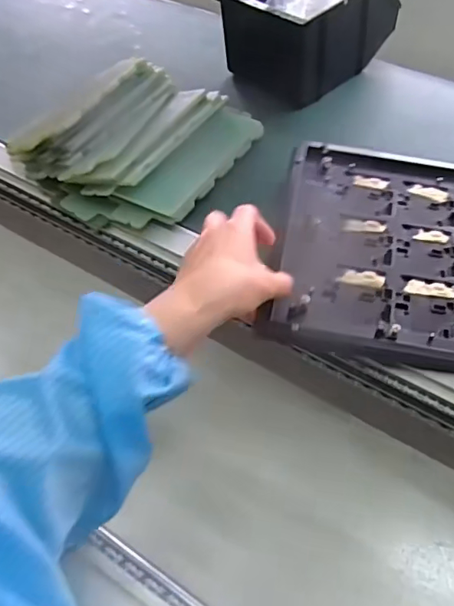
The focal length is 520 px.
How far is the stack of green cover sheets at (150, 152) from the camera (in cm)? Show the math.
Opposite edges: (216, 91), (91, 225)
Physical size ≈ 21.9 cm
Apparent size = √((216 − 91)² + (225 − 91)²) = 183 px
Depth = focal length × physical size ÷ apparent size = 520 × 21.9 ÷ 183 = 62.2 cm
